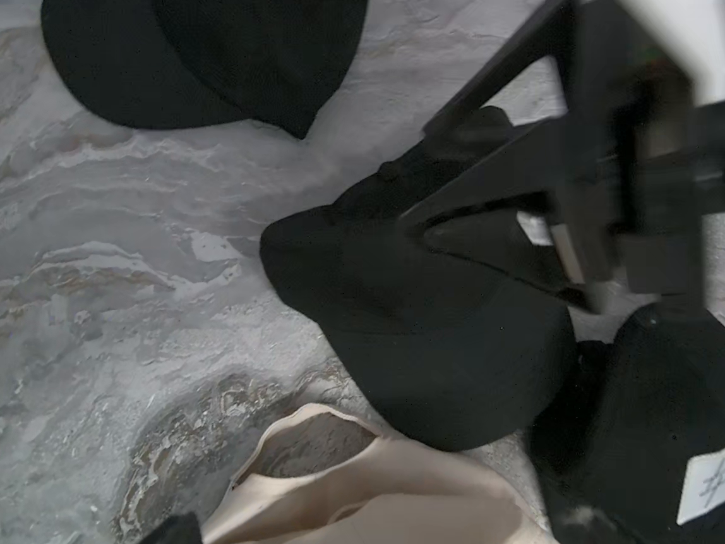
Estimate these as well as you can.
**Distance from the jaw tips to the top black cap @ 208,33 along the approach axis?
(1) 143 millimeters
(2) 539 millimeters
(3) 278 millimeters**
3

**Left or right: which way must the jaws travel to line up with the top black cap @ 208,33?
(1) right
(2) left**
2

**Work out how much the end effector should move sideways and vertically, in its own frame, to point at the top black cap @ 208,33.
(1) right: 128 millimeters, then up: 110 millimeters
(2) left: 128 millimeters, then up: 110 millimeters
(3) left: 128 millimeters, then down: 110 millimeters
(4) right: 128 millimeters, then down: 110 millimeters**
2

